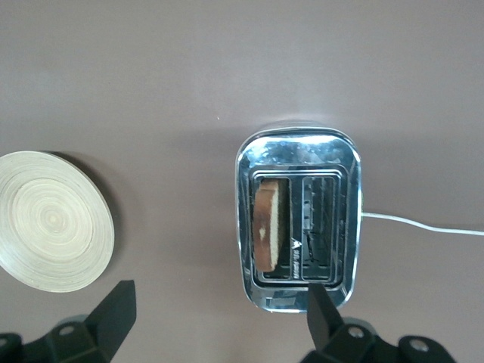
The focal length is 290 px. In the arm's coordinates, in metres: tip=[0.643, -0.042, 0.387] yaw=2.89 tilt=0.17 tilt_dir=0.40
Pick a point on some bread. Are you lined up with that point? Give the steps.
Bread: pixel (271, 203)
Where the gripper would land: (252, 203)
Error right in the image ≈ 0.020 m
Error up in the image ≈ 0.001 m
Image right, in the arm's axes = (cos(yaw), sin(yaw)) = (cos(2.89), sin(2.89)) = (-0.969, 0.249)
Image up, in the arm's axes = (-sin(yaw), cos(yaw)) = (-0.249, -0.969)
Move = error right * image right + error up * image up = 0.020 * (-0.969, 0.249) + 0.001 * (-0.249, -0.969) = (-0.020, 0.004) m
Target = tip + move = (0.643, -0.042) + (-0.020, 0.004) = (0.623, -0.038) m
Length of the move = sqrt((-0.020)^2 + 0.004^2) = 0.02040 m
Lined up (within 0.02 m)? 0.02040 >= 0.02, so no
